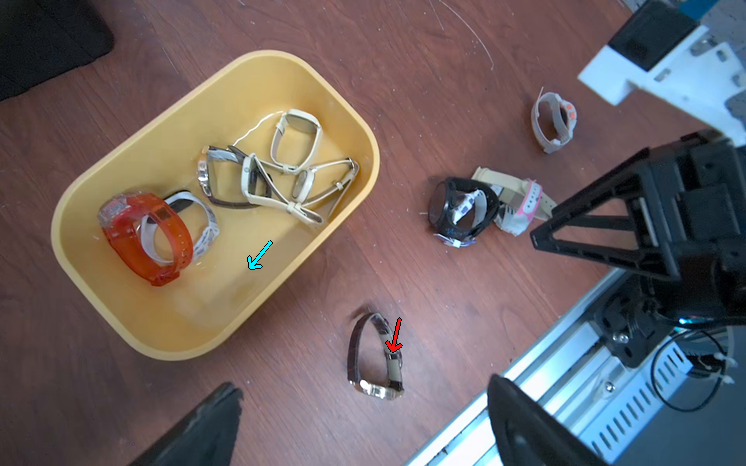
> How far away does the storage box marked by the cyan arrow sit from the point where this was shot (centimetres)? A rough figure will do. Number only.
26
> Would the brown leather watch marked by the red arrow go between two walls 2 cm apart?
no
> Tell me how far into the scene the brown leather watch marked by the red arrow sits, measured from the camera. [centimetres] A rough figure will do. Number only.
25
